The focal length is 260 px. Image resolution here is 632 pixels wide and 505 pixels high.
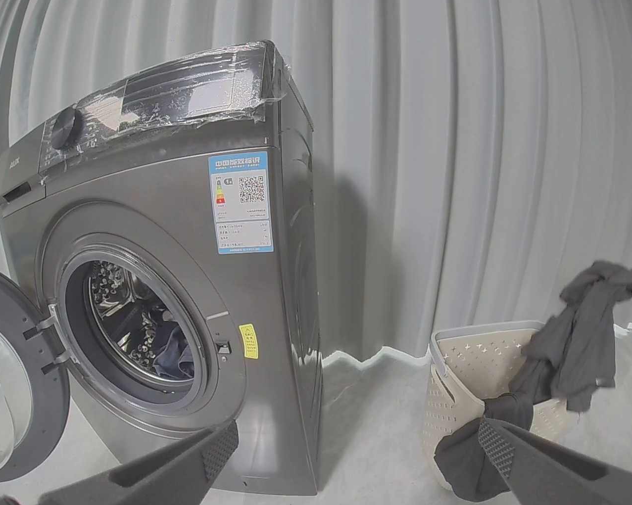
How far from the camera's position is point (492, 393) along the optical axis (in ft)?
1.919

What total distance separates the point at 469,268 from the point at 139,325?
3.597 ft

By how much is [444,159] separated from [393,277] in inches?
17.94

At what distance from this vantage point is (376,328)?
942 millimetres

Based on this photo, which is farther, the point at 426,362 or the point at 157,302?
the point at 426,362

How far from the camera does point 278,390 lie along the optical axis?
1.138ft

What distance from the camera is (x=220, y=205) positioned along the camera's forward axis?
0.933ft

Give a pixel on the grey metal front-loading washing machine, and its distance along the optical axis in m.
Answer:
(275,311), 0.313 m

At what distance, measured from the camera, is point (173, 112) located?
253mm

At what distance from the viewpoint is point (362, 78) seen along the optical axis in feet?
2.326

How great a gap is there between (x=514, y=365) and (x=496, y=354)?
3.87 inches

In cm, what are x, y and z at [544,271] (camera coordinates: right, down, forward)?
(95.5, 4.7, 82.8)

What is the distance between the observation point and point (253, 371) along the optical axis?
0.340 metres

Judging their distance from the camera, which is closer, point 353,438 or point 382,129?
point 353,438

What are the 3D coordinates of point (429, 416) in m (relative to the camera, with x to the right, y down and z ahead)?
(0.267, 0.391, 0.498)

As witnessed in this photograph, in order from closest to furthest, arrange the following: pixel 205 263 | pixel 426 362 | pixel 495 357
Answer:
1. pixel 205 263
2. pixel 495 357
3. pixel 426 362

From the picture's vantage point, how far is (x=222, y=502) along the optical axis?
1.425 ft

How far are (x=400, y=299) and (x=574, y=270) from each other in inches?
33.43
